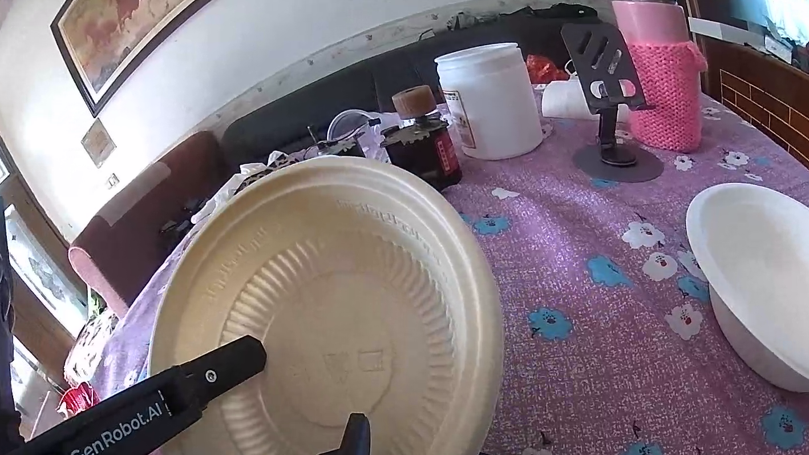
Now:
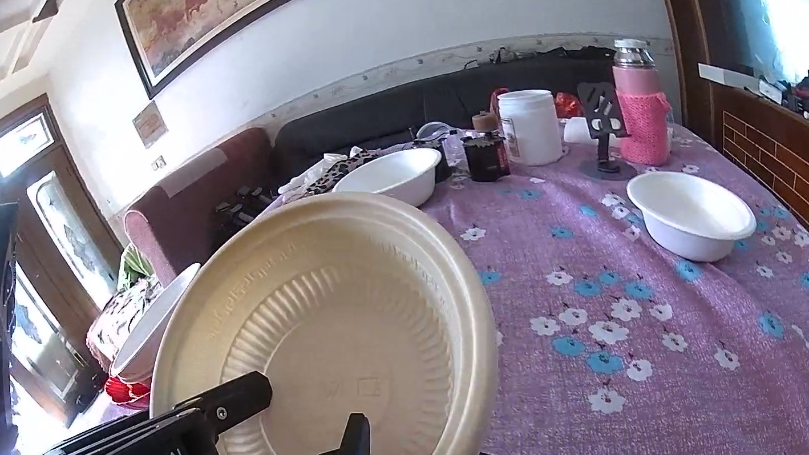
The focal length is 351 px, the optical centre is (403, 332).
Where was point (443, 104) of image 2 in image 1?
[397, 83]
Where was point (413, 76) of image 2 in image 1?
[362, 55]
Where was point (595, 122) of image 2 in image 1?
[596, 86]
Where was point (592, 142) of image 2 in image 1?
[590, 117]
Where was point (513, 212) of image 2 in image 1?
hidden
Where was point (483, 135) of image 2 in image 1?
[413, 122]
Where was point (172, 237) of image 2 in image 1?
[120, 267]
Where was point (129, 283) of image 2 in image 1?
[99, 309]
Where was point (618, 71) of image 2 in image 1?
[623, 7]
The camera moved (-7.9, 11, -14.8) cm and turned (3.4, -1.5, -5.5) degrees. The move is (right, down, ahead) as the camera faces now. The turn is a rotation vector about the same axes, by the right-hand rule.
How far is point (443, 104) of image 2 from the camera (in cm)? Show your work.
In image 1: (397, 83)
Lens distortion: too large to triangulate
Estimated depth: about 129.9 cm
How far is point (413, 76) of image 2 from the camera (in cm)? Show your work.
In image 1: (362, 55)
Lens distortion: too large to triangulate
Estimated depth: about 142.5 cm
